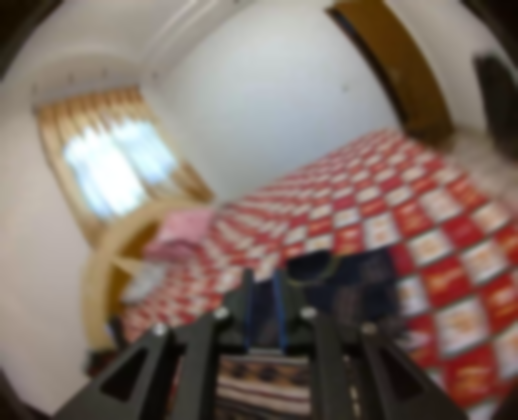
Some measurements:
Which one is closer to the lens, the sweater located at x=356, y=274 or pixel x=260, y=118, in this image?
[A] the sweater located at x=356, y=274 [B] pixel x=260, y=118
[A] the sweater located at x=356, y=274
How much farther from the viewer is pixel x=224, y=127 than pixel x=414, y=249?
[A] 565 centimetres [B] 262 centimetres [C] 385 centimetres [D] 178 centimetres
[D] 178 centimetres
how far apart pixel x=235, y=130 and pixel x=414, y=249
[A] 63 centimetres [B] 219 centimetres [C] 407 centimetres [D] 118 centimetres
[B] 219 centimetres
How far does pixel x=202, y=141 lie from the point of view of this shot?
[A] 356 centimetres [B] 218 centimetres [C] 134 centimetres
[B] 218 centimetres
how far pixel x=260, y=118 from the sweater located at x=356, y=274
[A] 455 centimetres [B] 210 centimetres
[B] 210 centimetres
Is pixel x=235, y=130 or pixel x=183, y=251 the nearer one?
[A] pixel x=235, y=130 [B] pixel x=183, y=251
[B] pixel x=183, y=251
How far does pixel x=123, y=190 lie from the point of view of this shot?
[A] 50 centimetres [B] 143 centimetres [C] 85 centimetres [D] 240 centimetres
[B] 143 centimetres
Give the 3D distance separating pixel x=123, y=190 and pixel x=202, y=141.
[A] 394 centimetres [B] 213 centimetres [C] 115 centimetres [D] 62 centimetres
[C] 115 centimetres
